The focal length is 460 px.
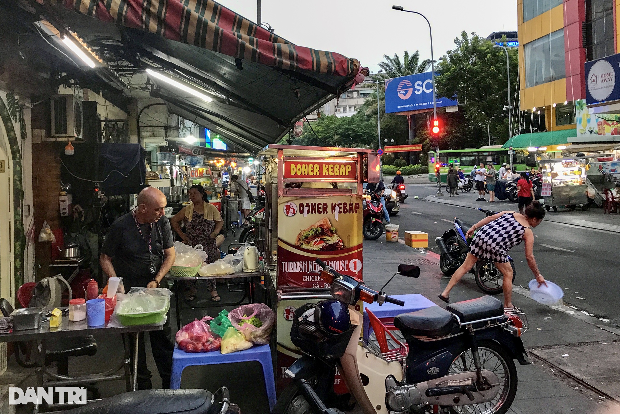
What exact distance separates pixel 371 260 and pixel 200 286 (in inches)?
159

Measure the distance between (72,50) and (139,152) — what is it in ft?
10.5

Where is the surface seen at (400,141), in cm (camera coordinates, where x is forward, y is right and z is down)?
(5981, 1176, -845)

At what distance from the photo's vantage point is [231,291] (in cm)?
755

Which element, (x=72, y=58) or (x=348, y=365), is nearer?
(x=348, y=365)

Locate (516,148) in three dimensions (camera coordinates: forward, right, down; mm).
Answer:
(30484, 13647, -3844)

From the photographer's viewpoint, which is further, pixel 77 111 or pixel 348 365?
pixel 77 111

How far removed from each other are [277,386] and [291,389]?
1.09 metres

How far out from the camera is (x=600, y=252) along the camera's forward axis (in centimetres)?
1089

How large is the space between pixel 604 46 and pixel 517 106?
15.1m

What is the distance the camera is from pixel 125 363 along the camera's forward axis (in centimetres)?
367

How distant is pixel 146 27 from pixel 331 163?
1991 mm

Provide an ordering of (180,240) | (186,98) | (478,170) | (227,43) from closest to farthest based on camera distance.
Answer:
(227,43) < (180,240) < (186,98) < (478,170)

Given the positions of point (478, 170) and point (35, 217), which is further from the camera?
point (478, 170)

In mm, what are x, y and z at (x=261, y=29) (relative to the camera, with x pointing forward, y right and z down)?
(4301, -456, -1654)

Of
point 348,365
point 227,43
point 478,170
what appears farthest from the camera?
point 478,170

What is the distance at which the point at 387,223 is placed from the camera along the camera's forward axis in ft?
54.0

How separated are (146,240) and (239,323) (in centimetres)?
119

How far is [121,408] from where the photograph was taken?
2148mm

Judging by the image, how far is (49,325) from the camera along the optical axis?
339 cm

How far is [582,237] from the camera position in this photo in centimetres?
1295

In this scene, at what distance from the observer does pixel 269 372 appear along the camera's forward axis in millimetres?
3871

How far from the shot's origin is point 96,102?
8.30 m
